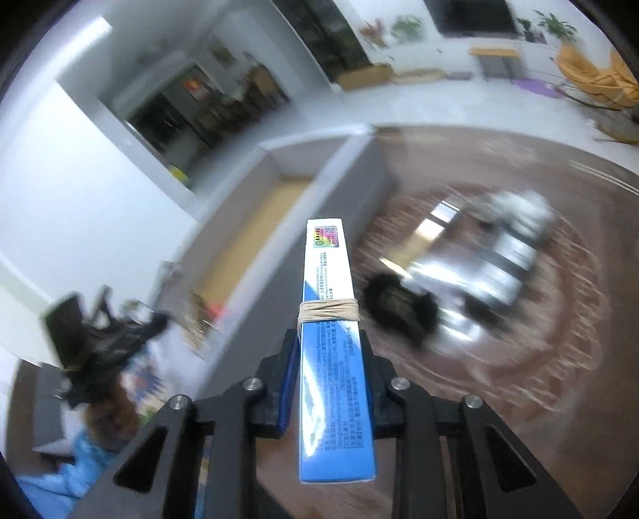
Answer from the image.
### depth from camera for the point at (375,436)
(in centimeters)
That's 6.6 centimeters.

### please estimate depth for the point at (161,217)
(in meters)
Around 1.833 meters.

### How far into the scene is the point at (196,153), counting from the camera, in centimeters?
Close to 388.4 centimeters.

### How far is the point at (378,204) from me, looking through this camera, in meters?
The point at (378,204) sits about 0.391 meters away.

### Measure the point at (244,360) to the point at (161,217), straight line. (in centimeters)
Estimated: 216.9 centimeters.

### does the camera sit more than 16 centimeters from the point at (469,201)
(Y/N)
Y

